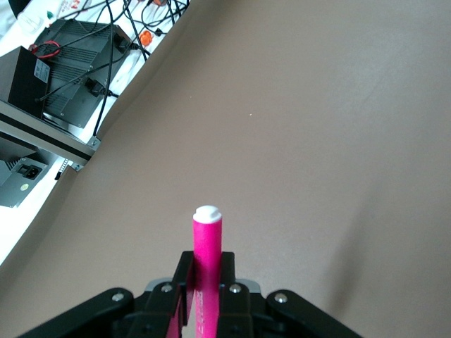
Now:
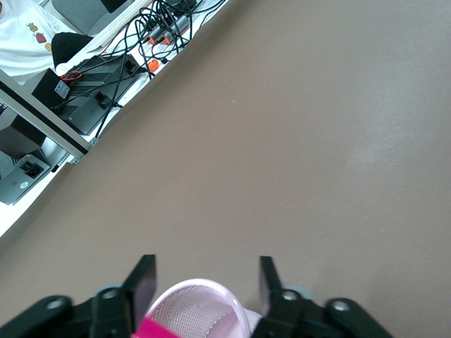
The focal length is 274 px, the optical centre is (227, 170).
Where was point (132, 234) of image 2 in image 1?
[159, 263]
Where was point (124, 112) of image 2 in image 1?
[122, 106]
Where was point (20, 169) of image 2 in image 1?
[18, 173]
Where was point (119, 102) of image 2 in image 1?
[112, 87]
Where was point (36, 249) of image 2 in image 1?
[59, 265]
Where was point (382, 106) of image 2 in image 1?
[415, 154]
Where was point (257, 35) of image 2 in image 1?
[272, 18]
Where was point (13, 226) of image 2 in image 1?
[25, 233]
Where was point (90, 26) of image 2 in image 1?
out of view
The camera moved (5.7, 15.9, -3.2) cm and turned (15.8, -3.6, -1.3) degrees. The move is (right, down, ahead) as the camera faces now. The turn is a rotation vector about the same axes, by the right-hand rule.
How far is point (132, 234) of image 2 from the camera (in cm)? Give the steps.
Same point in image 1: (159, 263)
Lens distortion: small
Without the rotation = (159, 263) rotated by (-15.8, 3.6, 1.3) degrees = (165, 355)
Parallax in y = 355 - 234 = 121 px
Pixels from centre = 355 - 170 = 185 px
Depth = (focal length * move down - pixels from centre * move ahead) / parallax = (274 * 15.9 - 185 * (-3.2)) / 121 = (4356.6 - (-592)) / 121 = 4948.6 / 121 = 40.9 cm
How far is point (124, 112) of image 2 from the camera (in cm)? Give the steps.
Same point in image 1: (122, 106)
Lens distortion: small
Without the rotation = (122, 106) rotated by (-15.8, 3.6, 1.3) degrees = (144, 181)
Parallax in y = 181 - 112 = 69 px
Pixels from centre = 181 - 170 = 11 px
Depth = (focal length * move down - pixels from centre * move ahead) / parallax = (274 * 15.9 - 11 * (-3.2)) / 69 = (4356.6 - (-35.2)) / 69 = 4391.8 / 69 = 63.6 cm
